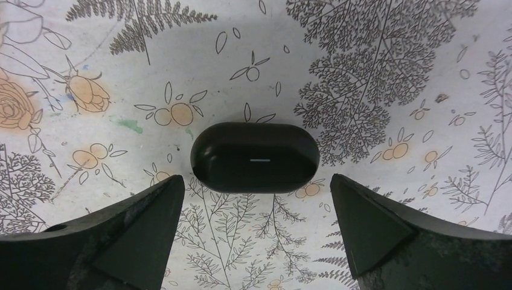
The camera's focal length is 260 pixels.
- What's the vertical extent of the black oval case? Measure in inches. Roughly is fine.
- I'd say 1 inch.
